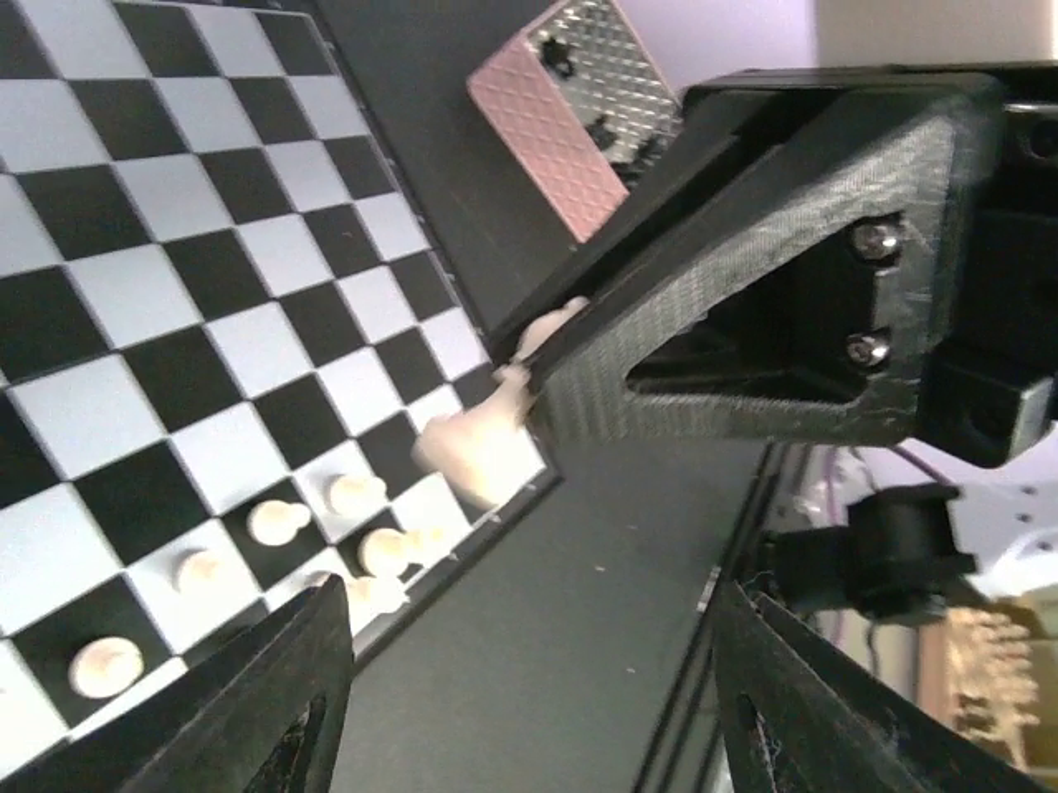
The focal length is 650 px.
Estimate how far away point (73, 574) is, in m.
0.187
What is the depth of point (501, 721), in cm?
30.0
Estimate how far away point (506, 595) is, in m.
0.323
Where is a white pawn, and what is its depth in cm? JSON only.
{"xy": [273, 521], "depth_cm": 22.6}
